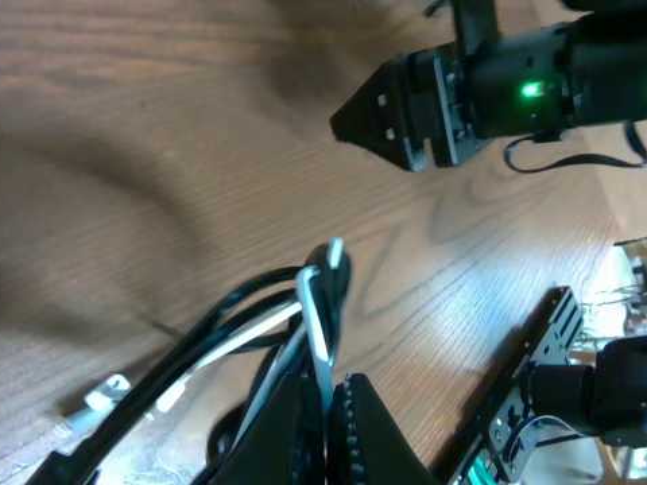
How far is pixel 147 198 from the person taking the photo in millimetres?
274

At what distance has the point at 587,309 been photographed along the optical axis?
24.57 inches

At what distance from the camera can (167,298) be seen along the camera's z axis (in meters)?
0.270

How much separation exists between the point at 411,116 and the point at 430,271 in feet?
0.748

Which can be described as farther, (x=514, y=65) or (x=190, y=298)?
(x=190, y=298)

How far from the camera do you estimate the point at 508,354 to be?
1.666 ft

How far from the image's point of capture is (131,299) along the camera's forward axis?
0.257 meters

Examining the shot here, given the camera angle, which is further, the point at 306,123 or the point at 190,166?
the point at 306,123

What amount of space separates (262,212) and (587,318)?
525 mm

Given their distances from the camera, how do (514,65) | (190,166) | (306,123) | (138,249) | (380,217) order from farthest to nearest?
(380,217) > (306,123) > (190,166) > (138,249) > (514,65)

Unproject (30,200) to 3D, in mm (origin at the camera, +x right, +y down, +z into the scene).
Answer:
(-157, -23, 234)

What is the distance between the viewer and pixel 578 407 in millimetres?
414

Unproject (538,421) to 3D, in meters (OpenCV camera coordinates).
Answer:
(0.217, 0.181, 0.438)

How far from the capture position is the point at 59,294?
23.4 centimetres

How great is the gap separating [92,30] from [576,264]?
70.7cm

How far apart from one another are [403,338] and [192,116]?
25.8 centimetres

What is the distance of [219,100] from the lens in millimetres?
322
